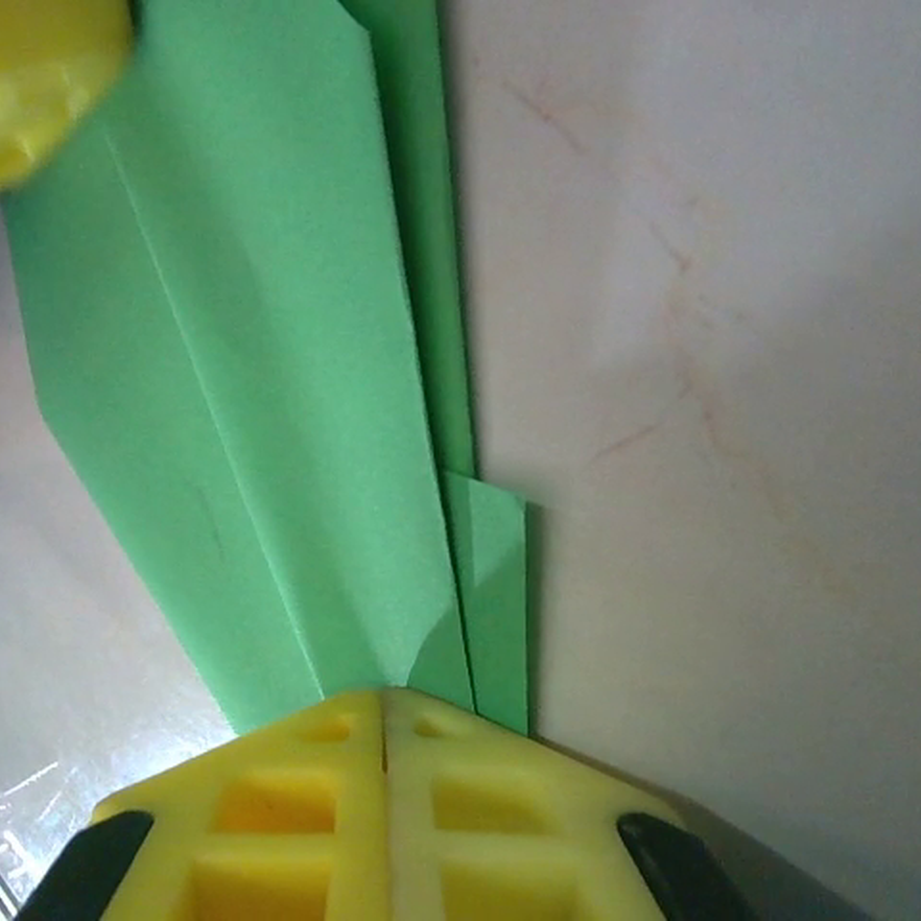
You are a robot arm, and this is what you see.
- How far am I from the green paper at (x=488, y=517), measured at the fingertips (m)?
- 0.04m
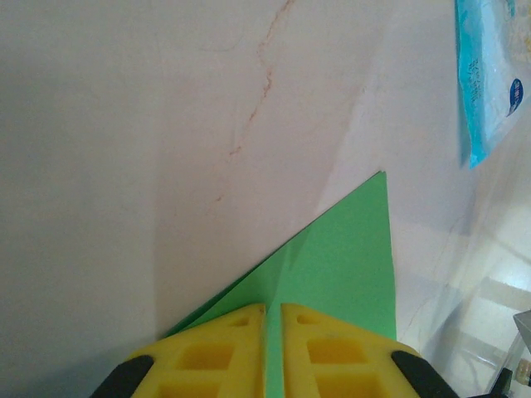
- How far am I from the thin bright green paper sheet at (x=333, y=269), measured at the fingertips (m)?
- 0.03m
